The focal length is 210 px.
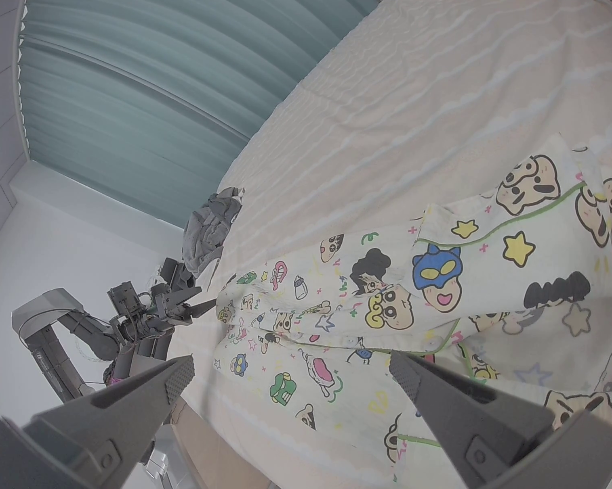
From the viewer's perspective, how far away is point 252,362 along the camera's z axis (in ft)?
0.983

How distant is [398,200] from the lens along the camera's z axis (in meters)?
0.230

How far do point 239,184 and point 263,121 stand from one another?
0.782m

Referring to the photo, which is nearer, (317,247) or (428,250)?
(428,250)

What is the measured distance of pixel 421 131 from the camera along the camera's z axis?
239 millimetres

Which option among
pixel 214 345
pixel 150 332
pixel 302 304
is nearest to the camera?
pixel 302 304

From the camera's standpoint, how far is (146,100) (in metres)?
1.126

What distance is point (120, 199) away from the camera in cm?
197.5

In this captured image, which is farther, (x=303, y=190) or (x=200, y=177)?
(x=200, y=177)

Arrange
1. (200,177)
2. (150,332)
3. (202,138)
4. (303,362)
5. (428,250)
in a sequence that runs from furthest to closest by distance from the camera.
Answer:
(200,177) → (202,138) → (150,332) → (303,362) → (428,250)

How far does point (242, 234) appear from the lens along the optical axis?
2.012 feet

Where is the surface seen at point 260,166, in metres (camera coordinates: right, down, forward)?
(-0.175, -0.311, 0.790)

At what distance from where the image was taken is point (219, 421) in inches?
12.43

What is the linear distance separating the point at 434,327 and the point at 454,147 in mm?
187

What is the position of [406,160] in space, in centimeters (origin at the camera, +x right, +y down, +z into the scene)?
(12.7, -10.6, 24.3)

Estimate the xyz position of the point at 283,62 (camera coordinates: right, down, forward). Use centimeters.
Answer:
(-11.5, -115.6, 107.6)

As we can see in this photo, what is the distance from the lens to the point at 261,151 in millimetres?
884

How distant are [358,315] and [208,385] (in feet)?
1.494

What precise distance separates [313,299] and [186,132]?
1800 mm

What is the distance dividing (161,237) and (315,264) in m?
2.706

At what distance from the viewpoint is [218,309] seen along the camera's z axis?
413 millimetres

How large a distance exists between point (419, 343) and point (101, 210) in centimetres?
308.6

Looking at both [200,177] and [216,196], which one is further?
[200,177]
